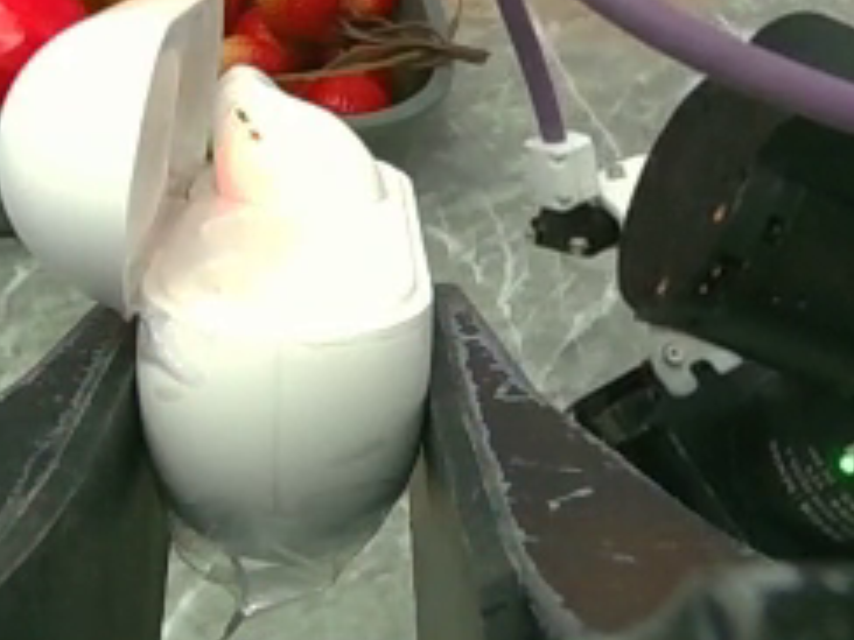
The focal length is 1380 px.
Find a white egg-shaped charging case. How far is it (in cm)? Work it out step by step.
Pixel: (218, 211)
Endpoints: (101, 14), (386, 512)
Size in the image = √((386 − 101)² + (512 − 14)²) = 574 px
Actual size ≈ 4.7 cm
Depth = focal length × actual size / size in the image = 1380 × 4.7 / 574 = 11.3 cm
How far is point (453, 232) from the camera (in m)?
0.61
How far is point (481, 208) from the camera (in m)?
0.63
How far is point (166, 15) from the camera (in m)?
0.11
